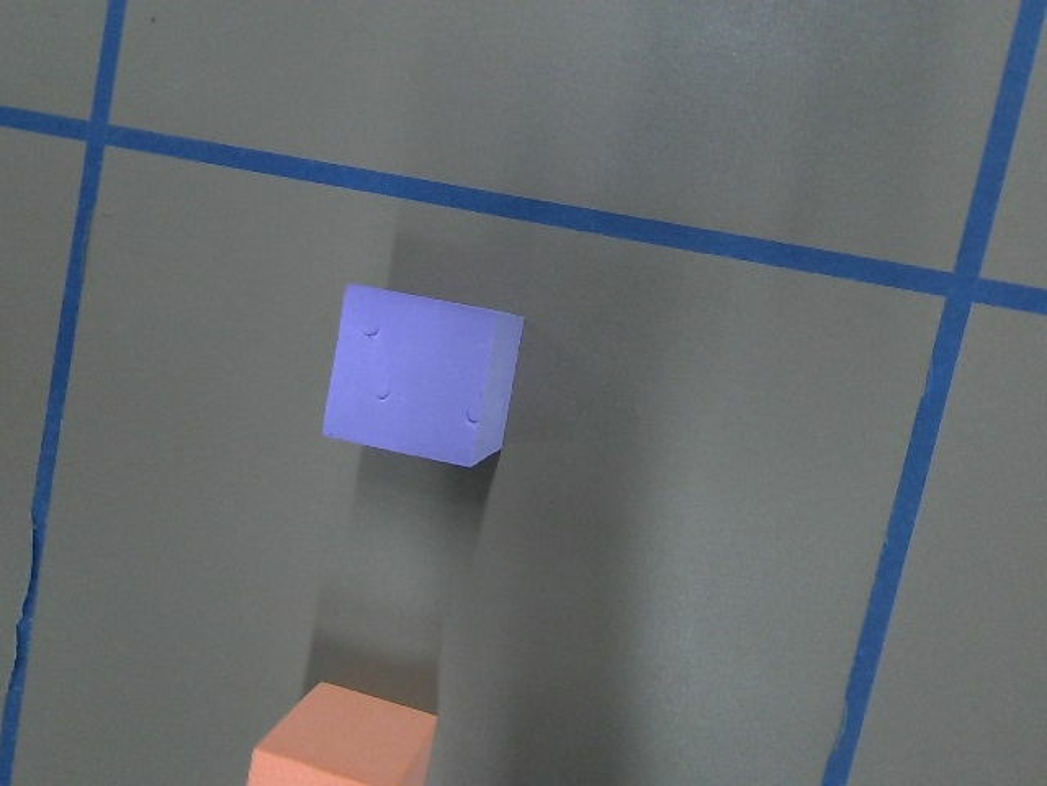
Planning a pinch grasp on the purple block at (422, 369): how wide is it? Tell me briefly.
About 7.3 cm, judging by the image.
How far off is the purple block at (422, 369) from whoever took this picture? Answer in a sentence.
I'd say 28.5 cm.
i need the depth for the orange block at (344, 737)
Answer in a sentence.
I'd estimate 32.4 cm.
